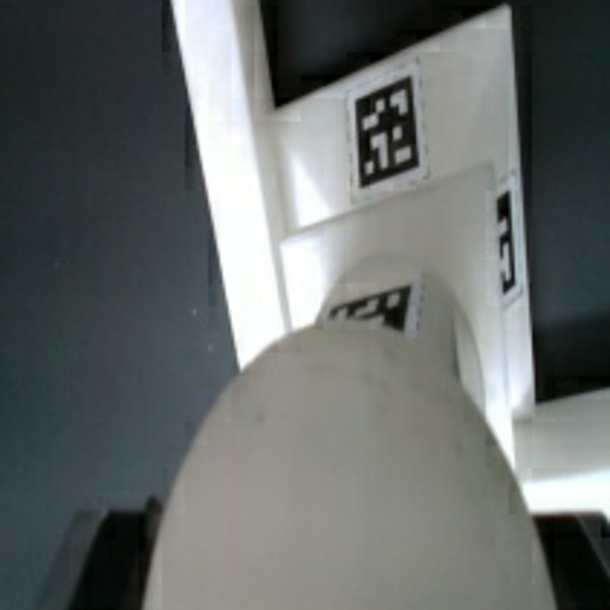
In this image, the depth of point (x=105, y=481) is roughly 242 millimetres.
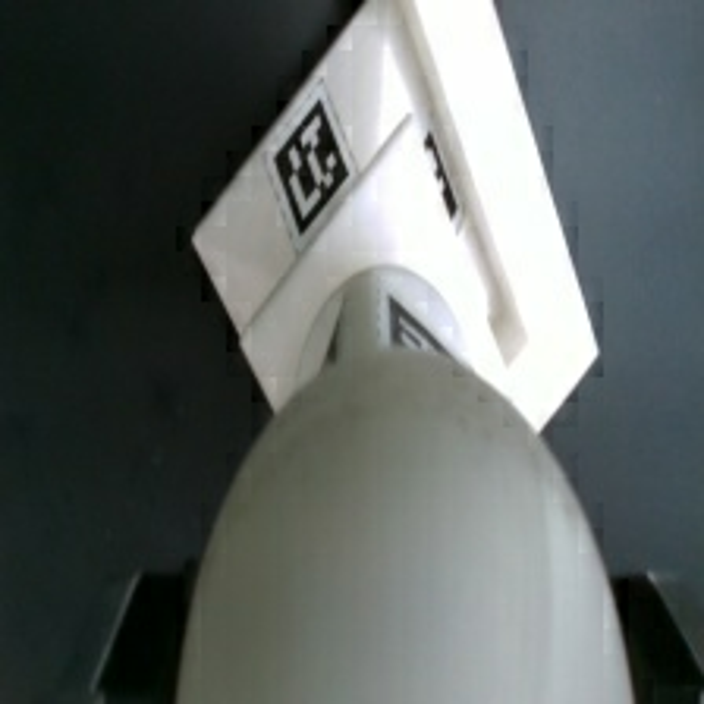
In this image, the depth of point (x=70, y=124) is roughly 173 millimetres.
